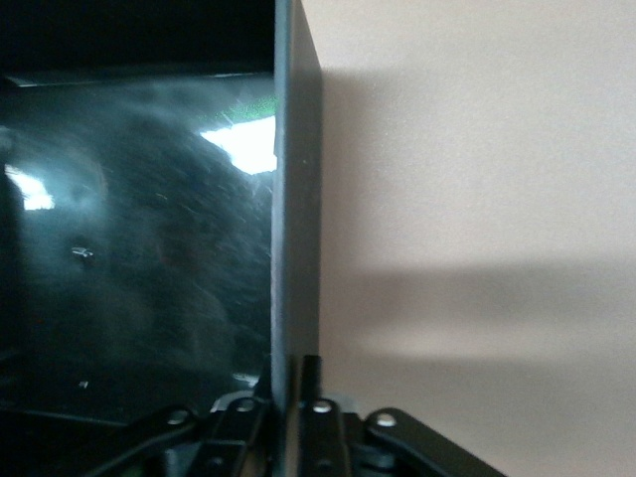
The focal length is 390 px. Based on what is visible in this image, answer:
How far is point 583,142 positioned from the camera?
0.190 metres

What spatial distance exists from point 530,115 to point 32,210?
0.310 meters

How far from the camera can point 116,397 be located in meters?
0.254

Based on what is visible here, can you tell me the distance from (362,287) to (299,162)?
101mm

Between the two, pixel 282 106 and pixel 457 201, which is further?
pixel 457 201

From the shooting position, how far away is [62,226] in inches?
9.95

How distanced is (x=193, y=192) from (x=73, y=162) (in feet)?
0.285

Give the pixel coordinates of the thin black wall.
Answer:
[297, 199]

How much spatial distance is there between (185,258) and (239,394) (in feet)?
0.434

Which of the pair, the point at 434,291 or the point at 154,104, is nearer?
the point at 434,291

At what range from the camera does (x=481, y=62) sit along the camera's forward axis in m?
0.199

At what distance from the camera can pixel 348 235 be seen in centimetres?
21.9

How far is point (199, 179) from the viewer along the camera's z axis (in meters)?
0.232

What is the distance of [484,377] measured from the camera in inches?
8.11

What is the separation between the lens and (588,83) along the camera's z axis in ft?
0.620

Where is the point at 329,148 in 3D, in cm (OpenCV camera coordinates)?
(0.5, -5.2, 21.9)

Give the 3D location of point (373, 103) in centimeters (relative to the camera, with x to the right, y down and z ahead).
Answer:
(2.9, -7.5, 21.2)

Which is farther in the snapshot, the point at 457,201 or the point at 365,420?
the point at 457,201
